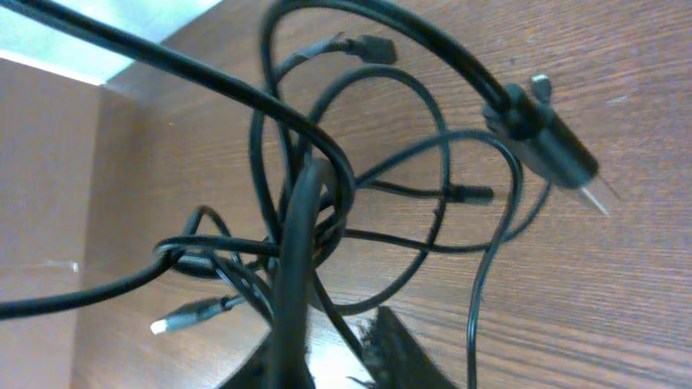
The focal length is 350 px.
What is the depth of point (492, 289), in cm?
23.7
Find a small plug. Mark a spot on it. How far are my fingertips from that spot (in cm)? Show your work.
Where the fingertips would meet: at (342, 322), depth ≈ 9.5 cm
Small plug: at (373, 48), depth ≈ 32.4 cm
Ahead = object depth - fingertip depth = 32.4 - 9.5 = 22.9 cm
Right of the fingertips ≈ 2.8 cm
Down from the fingertips ≈ -16.9 cm
Total distance = √(ahead² + right² + down²) = √(22.9² + 2.8² + (-16.9)²) = 28.6 cm
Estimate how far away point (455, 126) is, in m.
0.267
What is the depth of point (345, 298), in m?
0.313
